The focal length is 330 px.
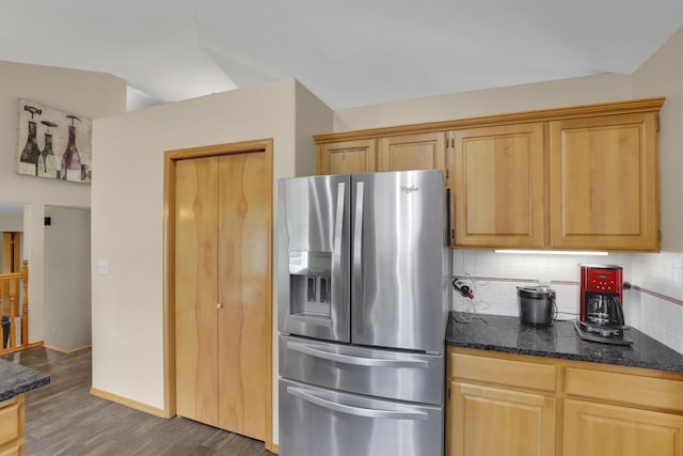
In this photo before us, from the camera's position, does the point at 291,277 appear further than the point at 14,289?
No

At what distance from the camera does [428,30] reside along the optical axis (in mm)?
2047

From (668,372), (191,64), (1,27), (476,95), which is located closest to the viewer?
(668,372)

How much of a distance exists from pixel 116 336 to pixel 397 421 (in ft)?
8.41

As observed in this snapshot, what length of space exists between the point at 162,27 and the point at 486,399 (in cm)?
349

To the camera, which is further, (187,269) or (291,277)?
(187,269)

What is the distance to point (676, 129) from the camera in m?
1.67

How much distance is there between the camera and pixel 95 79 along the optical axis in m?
5.41

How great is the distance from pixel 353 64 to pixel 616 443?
288 cm

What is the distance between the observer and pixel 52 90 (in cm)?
489

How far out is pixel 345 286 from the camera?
180cm

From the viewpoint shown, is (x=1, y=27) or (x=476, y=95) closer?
(x=1, y=27)

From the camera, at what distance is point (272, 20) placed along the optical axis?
8.11ft

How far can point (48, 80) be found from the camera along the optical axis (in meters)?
4.84

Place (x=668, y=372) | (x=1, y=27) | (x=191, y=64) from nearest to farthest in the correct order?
(x=668, y=372) → (x=1, y=27) → (x=191, y=64)

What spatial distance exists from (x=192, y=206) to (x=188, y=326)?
3.13ft

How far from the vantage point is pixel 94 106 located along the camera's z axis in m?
5.41

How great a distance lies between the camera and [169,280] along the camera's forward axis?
104 inches

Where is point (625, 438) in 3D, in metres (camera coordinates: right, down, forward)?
(1.32, 0.98, 1.52)

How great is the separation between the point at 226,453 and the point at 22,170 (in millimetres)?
4894

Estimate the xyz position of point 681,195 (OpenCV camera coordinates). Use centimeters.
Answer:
(167, -16, 161)

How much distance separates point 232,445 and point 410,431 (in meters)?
1.39

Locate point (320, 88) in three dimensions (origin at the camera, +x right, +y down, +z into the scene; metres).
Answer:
(-0.20, -1.38, 3.23)
